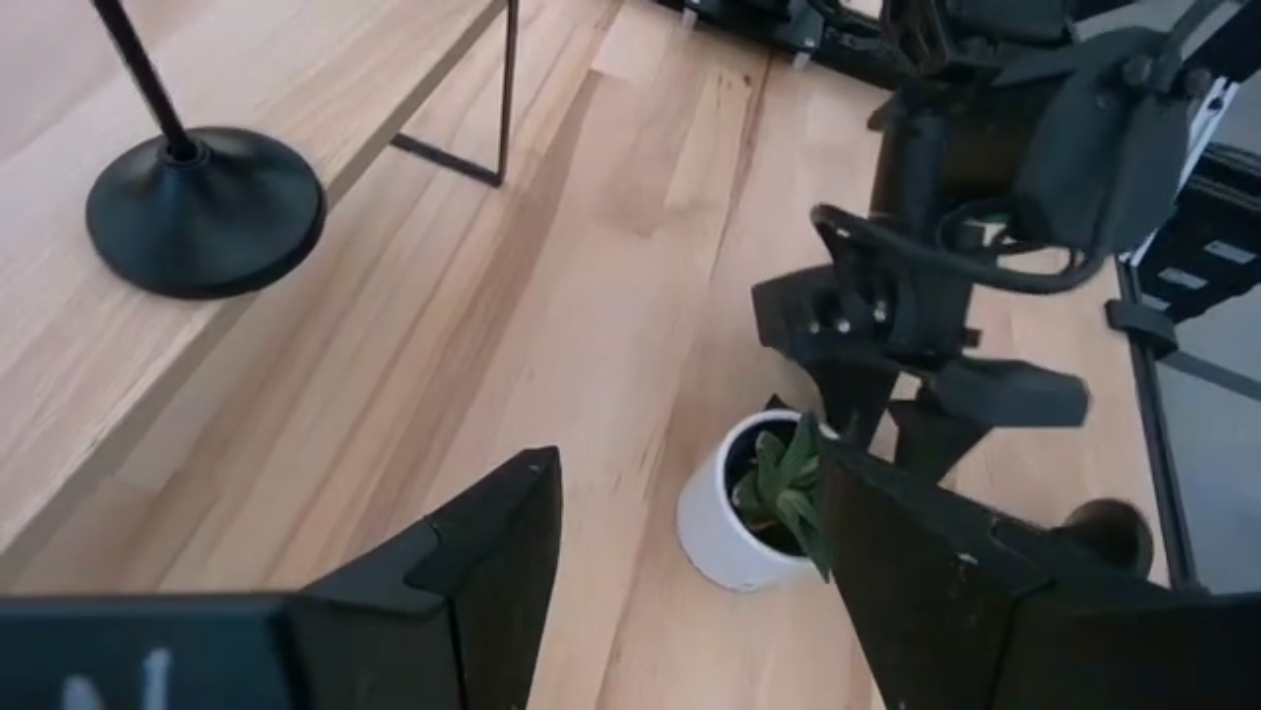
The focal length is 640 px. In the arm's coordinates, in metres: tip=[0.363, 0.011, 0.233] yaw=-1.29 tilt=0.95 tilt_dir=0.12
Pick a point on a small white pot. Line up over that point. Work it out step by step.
Small white pot: pixel (733, 559)
Where the gripper would land: (552, 668)
Offset right in the image ≈ 0.078 m
Offset up in the image ≈ 0.044 m
Image right, in the arm's axes = (cos(yaw), sin(yaw)) = (cos(-1.29), sin(-1.29)) = (0.277, -0.961)
Image up, in the arm's axes = (-sin(yaw), cos(yaw)) = (0.961, 0.277)
Move = offset right · image right + offset up · image up = 0.078 · (0.277, -0.961) + 0.044 · (0.961, 0.277) = (0.064, -0.063) m
New position = tip + move = (0.363, 0.011) + (0.064, -0.063) = (0.427, -0.052) m
Distance to move = √(0.064² + (-0.063)²) = 0.090 m
Lined up before moving (within 0.02 m)? 0.090 ≥ 0.02, so no
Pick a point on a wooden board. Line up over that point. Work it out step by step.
Wooden board: pixel (304, 70)
Where the gripper would land: (552, 668)
Offset right in the image ≈ -0.130 m
Offset up in the image ≈ 0.192 m
Image right, in the arm's axes = (cos(yaw), sin(yaw)) = (cos(-1.29), sin(-1.29)) = (0.277, -0.961)
Image up, in the arm's axes = (-sin(yaw), cos(yaw)) = (0.961, 0.277)
Move = offset right · image right + offset up · image up = -0.130 · (0.277, -0.961) + 0.192 · (0.961, 0.277) = (0.149, 0.178) m
New position = tip + move = (0.363, 0.011) + (0.149, 0.178) = (0.512, 0.189) m
Distance to move = √(0.149² + 0.178²) = 0.232 m
Lined up before moving (within 0.02 m)? 0.232 ≥ 0.02, so no
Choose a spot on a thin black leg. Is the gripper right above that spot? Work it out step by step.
Thin black leg: pixel (469, 168)
Where the gripper would land: (552, 668)
Offset right in the image ≈ -0.080 m
Offset up in the image ≈ 0.304 m
Image right, in the arm's axes = (cos(yaw), sin(yaw)) = (cos(-1.29), sin(-1.29)) = (0.277, -0.961)
Image up, in the arm's axes = (-sin(yaw), cos(yaw)) = (0.961, 0.277)
Move = offset right · image right + offset up · image up = -0.080 · (0.277, -0.961) + 0.304 · (0.961, 0.277) = (0.270, 0.161) m
New position = tip + move = (0.363, 0.011) + (0.270, 0.161) = (0.633, 0.172) m
Distance to move = √(0.270² + 0.161²) = 0.314 m
Lined up (within 0.02 m)? 0.314 ≥ 0.02, so no
